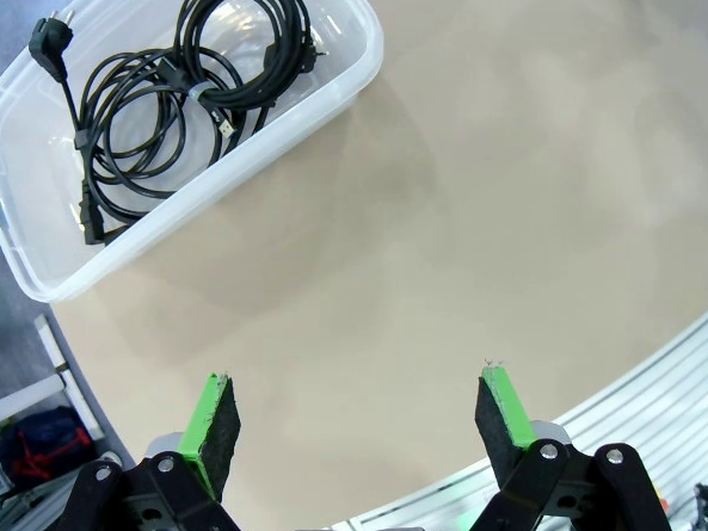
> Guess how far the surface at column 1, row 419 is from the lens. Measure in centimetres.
The estimated depth of the surface at column 1, row 419 from the camera is 93.0 centimetres.
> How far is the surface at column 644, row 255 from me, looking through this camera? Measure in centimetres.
The surface at column 644, row 255 sits 36.2 centimetres from the camera.
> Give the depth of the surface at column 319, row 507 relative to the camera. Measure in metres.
Seen from the camera, the surface at column 319, row 507 lies at a depth of 0.392 metres.
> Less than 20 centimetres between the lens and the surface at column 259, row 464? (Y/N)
N.
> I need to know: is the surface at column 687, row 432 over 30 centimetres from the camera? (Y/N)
Y.
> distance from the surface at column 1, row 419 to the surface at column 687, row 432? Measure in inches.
The real-world distance between the surface at column 1, row 419 and the surface at column 687, row 432 is approximately 65.6 inches.
